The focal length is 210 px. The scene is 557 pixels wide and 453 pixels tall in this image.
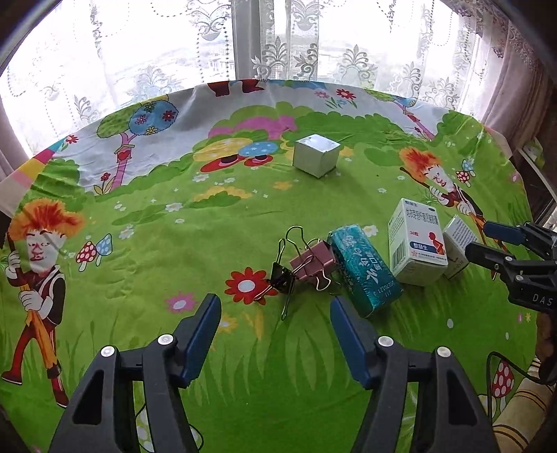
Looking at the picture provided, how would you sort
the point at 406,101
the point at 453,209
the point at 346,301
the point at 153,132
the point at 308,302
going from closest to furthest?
1. the point at 346,301
2. the point at 308,302
3. the point at 453,209
4. the point at 153,132
5. the point at 406,101

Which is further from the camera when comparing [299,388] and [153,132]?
[153,132]

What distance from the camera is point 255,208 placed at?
0.215m

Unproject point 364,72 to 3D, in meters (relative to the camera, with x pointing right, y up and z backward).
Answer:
(0.216, 0.404, -0.364)

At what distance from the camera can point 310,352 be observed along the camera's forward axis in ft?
0.447

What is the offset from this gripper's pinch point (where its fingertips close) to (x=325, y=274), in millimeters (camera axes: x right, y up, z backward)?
(37, 10, -23)

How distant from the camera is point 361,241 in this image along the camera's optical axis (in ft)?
0.516

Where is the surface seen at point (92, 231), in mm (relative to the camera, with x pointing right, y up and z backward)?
(-228, 12, -198)

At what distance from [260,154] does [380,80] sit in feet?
1.368

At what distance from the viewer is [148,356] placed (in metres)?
0.061

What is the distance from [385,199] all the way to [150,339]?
10.92 inches

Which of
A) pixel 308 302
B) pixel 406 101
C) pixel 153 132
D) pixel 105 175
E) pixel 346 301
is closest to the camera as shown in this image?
pixel 346 301

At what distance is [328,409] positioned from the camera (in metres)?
0.110

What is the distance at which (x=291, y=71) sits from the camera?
355 mm

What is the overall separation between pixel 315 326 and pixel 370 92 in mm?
513

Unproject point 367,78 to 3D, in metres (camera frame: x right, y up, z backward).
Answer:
(0.226, 0.395, -0.377)

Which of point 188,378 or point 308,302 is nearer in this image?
point 188,378

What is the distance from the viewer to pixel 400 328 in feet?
0.465

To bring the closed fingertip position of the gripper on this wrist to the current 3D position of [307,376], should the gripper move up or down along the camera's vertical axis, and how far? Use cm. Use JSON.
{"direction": "down", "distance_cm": 5.9}

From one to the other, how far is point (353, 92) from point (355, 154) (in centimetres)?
23.0

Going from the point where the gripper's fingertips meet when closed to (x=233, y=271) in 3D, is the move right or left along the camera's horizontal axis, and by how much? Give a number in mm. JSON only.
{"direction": "left", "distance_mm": 34}

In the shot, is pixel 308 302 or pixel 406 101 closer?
pixel 308 302

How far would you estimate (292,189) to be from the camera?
0.233 meters

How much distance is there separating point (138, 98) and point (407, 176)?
545mm

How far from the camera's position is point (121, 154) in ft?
0.901

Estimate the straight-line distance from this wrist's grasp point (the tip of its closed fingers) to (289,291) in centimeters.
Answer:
2.7

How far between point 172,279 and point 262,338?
90 millimetres
